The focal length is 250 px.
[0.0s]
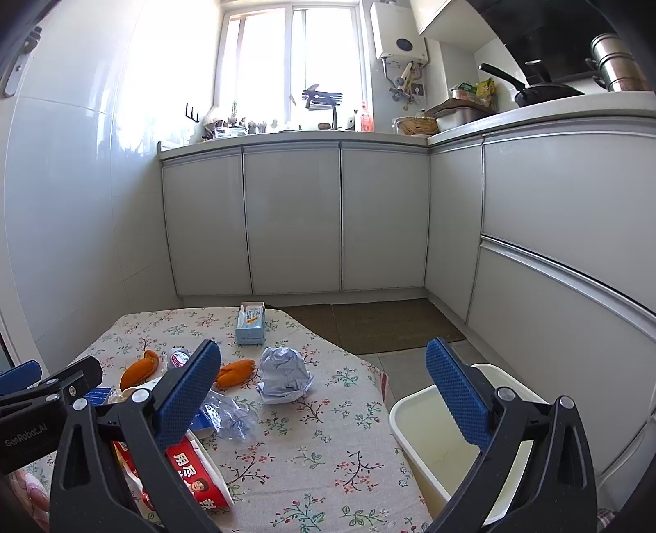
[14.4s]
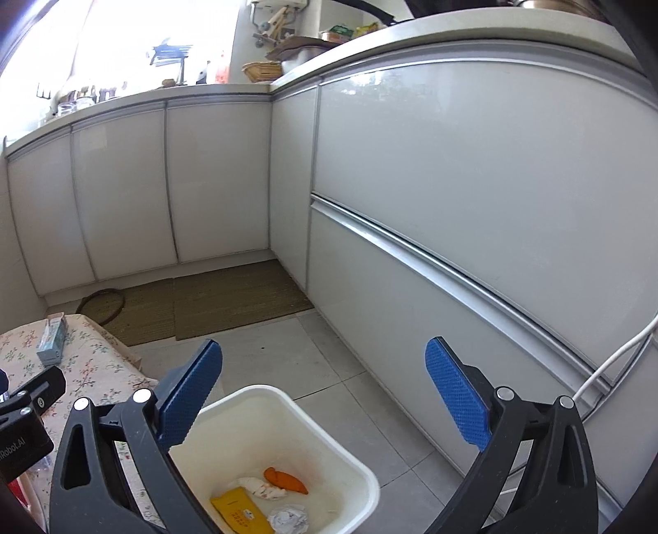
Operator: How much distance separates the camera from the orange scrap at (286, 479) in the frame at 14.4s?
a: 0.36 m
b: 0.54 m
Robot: a: 0.36 m
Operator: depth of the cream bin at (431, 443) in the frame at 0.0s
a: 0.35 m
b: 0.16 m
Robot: a: 0.35 m
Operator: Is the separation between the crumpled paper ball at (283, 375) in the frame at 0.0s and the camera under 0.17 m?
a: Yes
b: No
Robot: b: No
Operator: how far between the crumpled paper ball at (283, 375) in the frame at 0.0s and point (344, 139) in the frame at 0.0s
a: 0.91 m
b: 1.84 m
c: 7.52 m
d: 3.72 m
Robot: a: 0.91 m
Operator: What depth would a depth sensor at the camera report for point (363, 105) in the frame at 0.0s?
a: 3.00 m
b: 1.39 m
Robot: b: 1.39 m
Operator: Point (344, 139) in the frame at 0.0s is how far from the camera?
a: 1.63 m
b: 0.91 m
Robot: b: 0.91 m
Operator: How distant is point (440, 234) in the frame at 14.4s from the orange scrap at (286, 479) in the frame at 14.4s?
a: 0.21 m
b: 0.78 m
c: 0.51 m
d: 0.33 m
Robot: c: 0.51 m
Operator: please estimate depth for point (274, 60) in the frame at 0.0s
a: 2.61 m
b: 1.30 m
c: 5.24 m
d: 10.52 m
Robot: b: 1.30 m
